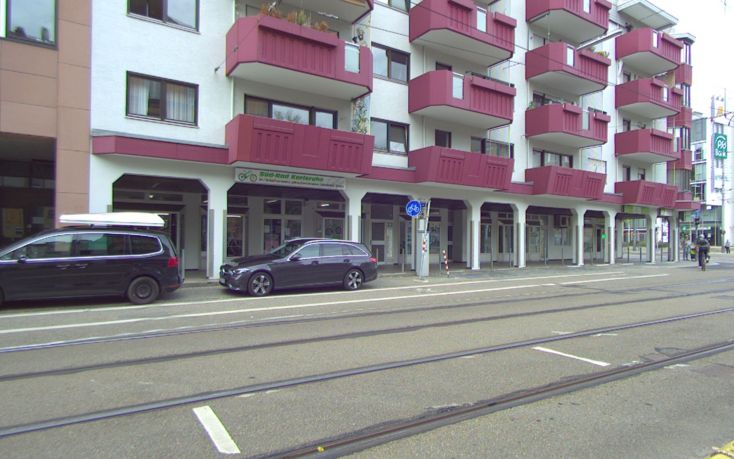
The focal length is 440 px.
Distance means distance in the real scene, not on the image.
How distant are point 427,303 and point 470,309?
1138 mm

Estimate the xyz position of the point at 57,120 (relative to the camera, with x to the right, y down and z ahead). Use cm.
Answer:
(-803, -271, 1142)

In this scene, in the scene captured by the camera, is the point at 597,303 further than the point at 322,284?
No

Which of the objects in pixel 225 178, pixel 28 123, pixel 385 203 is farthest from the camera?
pixel 385 203

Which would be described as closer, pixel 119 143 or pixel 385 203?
pixel 119 143

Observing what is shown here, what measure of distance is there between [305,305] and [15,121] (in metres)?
8.66

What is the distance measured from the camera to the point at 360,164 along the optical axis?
1511 cm

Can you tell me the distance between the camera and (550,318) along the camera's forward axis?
797 cm

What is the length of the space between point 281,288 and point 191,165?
178 inches

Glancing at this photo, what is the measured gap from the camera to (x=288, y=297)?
10661 millimetres

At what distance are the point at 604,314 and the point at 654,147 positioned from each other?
22.2 meters

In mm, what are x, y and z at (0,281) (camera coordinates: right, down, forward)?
(-7371, 1007, 8814)

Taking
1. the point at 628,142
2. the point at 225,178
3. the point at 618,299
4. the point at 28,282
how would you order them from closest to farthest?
the point at 28,282 < the point at 618,299 < the point at 225,178 < the point at 628,142

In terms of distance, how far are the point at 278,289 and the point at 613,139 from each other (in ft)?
75.6

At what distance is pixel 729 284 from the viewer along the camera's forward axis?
13920 millimetres

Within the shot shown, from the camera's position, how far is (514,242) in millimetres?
21714

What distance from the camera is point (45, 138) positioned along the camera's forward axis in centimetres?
1177

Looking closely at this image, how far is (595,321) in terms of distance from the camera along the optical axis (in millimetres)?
7744

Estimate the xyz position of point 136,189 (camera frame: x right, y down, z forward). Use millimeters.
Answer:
(-8379, -1395, 15957)

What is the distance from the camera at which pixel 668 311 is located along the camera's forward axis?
8729 millimetres

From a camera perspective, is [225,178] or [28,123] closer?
[28,123]

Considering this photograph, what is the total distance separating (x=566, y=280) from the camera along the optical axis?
15142mm

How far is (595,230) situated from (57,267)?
1311 inches
